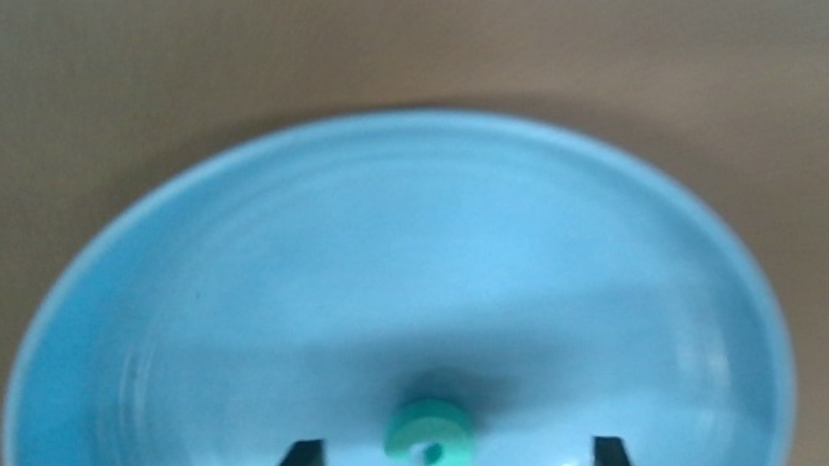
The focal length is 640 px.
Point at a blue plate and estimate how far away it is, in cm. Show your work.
Pixel: (678, 253)
Edges: (15, 361), (792, 361)
Apparent size = 792 - 15 = 777 px
Actual size ≈ 19.6 cm
Depth = focal length * actual size / apparent size = 640 * 19.6 / 777 = 16.1 cm
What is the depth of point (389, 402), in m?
0.184
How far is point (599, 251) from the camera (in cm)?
17.3
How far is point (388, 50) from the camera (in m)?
0.148
